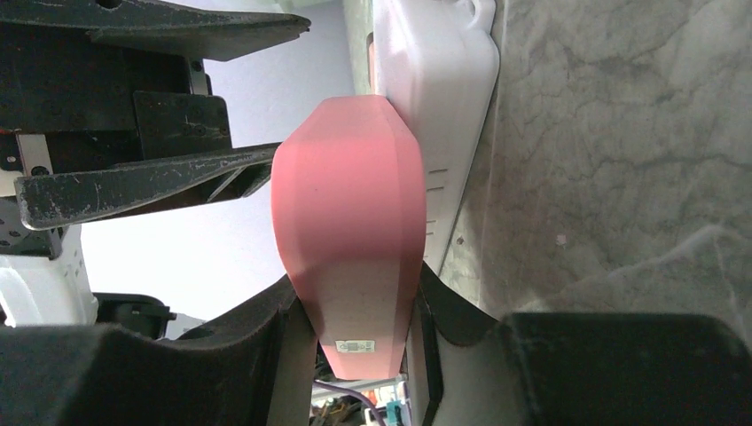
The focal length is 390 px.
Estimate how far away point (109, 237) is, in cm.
80.3
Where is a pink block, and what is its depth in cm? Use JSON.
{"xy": [348, 185], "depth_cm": 8.3}
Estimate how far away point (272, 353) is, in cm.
7.8
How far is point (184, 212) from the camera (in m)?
0.810
